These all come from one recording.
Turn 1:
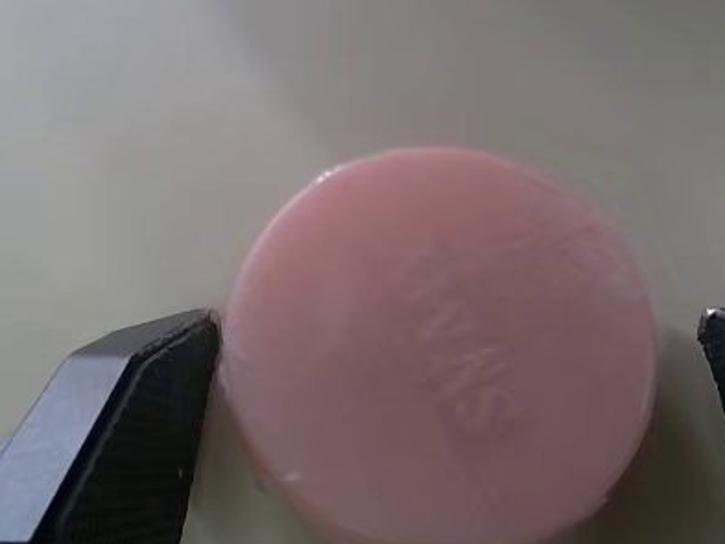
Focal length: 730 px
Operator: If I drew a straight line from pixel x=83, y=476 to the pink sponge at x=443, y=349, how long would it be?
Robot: 4.2 cm
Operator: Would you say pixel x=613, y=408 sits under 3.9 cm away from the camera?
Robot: No
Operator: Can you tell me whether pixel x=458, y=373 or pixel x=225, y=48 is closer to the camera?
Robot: Pixel x=458, y=373
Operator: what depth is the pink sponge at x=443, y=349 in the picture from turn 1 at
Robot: 8.7 cm
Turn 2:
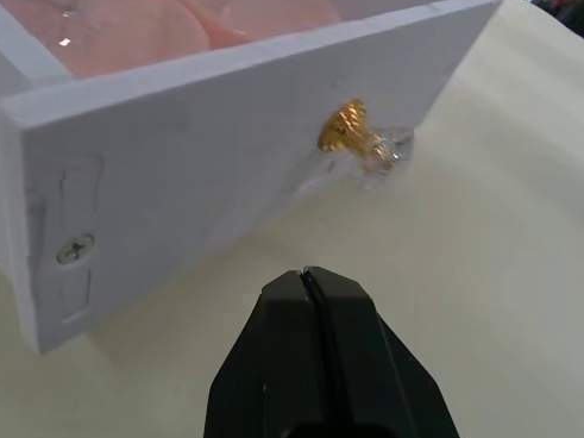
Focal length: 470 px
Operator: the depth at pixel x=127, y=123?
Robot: 6.5 cm
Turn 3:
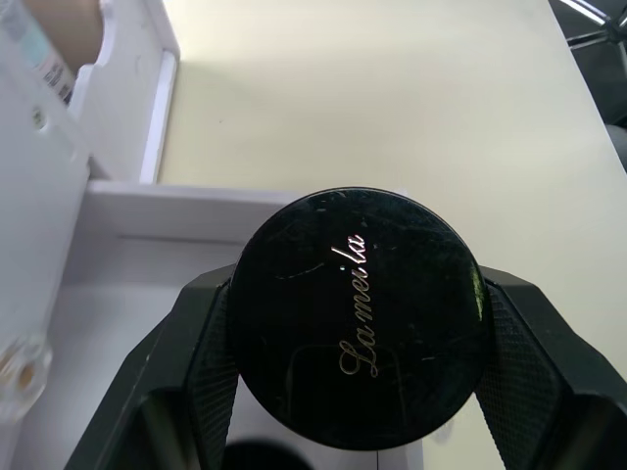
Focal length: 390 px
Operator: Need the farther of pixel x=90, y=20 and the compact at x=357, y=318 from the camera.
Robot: Pixel x=90, y=20
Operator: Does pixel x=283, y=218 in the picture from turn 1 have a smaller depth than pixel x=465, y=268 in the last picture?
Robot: No
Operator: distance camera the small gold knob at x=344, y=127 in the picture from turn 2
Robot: 11.4 cm
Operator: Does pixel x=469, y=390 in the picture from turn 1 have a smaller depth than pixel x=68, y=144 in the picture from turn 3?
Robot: Yes
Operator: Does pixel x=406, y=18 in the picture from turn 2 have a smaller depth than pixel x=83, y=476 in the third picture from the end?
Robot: No
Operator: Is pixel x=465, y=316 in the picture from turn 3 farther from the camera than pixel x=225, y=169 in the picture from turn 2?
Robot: No
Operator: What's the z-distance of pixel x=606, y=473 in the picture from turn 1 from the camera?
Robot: 8.2 cm
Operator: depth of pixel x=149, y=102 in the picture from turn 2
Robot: 6.5 cm
